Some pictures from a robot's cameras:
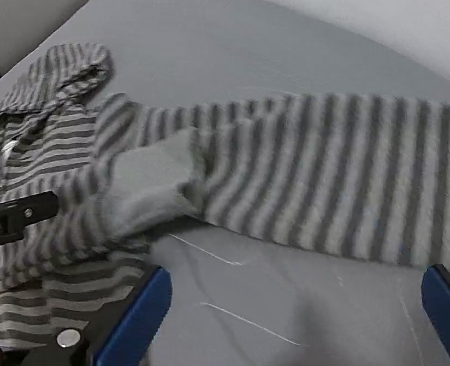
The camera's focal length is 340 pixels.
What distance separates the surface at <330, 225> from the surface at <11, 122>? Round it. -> around 53cm
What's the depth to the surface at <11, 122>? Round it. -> around 49cm
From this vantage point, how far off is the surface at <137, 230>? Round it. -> around 27cm
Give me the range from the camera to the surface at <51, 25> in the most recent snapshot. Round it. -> around 88cm
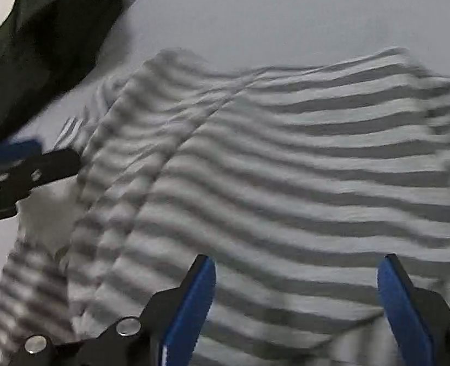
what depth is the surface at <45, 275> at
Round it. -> around 27cm
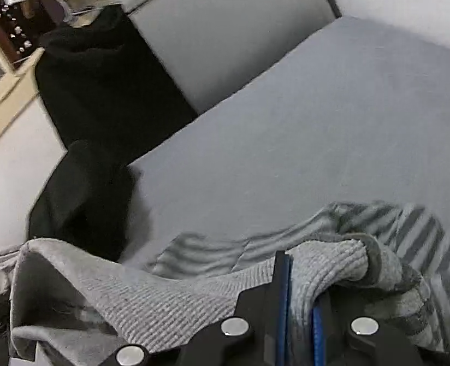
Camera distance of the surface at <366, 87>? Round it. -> around 50cm
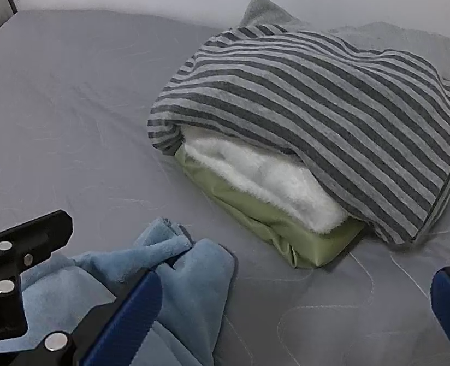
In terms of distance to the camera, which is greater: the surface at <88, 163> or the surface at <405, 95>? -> the surface at <88, 163>
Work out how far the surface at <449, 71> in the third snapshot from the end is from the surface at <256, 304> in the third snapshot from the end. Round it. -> around 26cm
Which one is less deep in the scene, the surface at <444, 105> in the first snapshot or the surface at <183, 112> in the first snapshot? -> the surface at <444, 105> in the first snapshot
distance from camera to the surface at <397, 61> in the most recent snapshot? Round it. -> around 42cm
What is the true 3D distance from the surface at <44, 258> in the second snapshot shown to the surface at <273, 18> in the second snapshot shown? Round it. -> around 36cm
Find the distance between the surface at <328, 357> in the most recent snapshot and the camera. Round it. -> around 43cm
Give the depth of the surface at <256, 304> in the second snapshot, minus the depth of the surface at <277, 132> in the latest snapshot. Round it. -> -22cm
